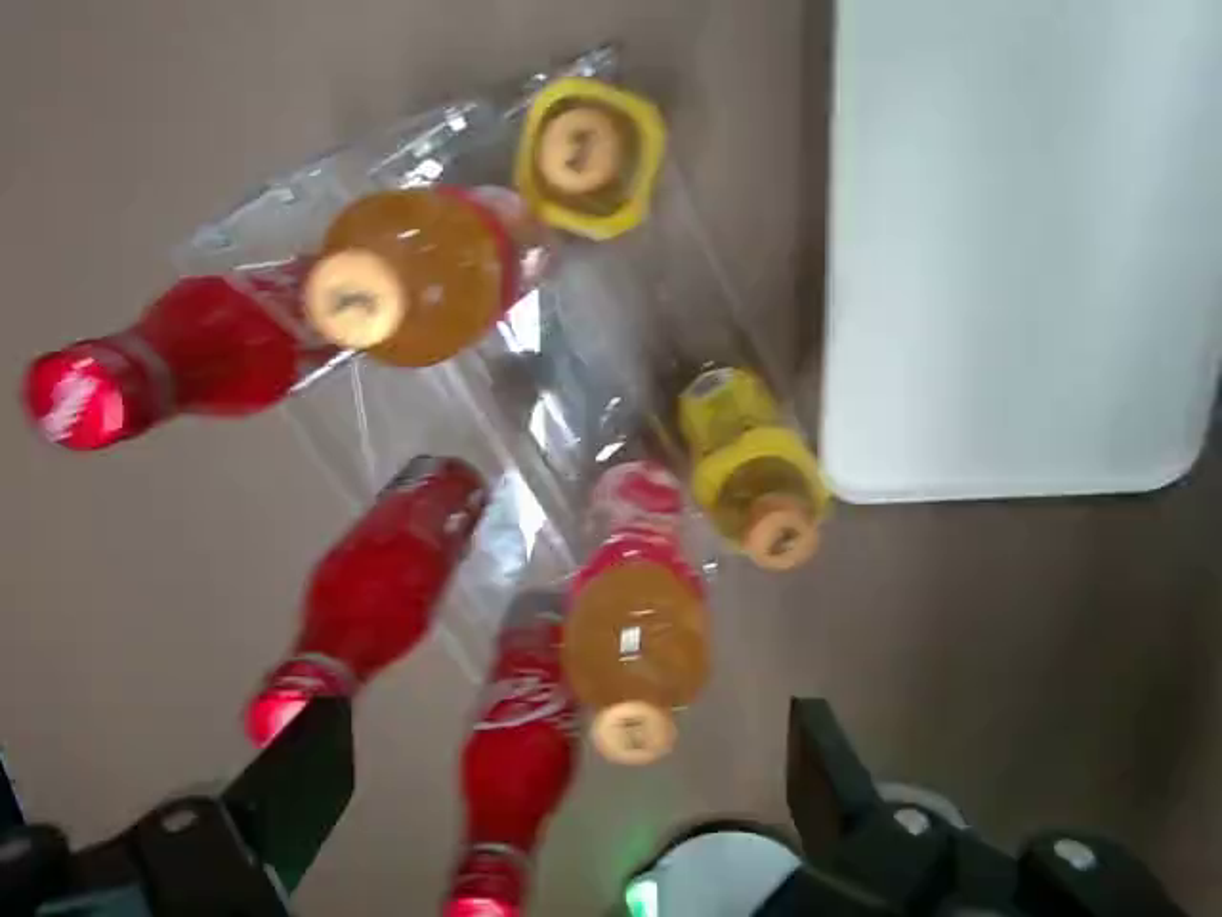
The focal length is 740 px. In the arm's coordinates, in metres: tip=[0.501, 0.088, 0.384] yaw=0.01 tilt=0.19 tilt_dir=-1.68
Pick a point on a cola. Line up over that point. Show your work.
Cola: pixel (501, 774)
Spot straight below the gripper: (624, 368)
Offset right in the picture ~ -0.043 m
Offset up in the picture ~ -0.115 m
Picture right, in the arm's axes = (cos(yaw), sin(yaw)) = (cos(0.01), sin(0.01)) = (1.000, 0.010)
Picture up, in the arm's axes = (-sin(yaw), cos(yaw)) = (-0.010, 1.000)
Move = offset right * picture right + offset up * picture up = -0.043 * (1.000, 0.010) + (-0.115) * (-0.010, 1.000) = (-0.042, -0.115) m
Target = tip + move = (0.501, 0.088) + (-0.042, -0.115) = (0.459, -0.027) m
Length of the move = sqrt((-0.042)**2 + (-0.115)**2) = 0.122 m
Lined up before moving (within 0.02 m)? 0.122 >= 0.02, so no
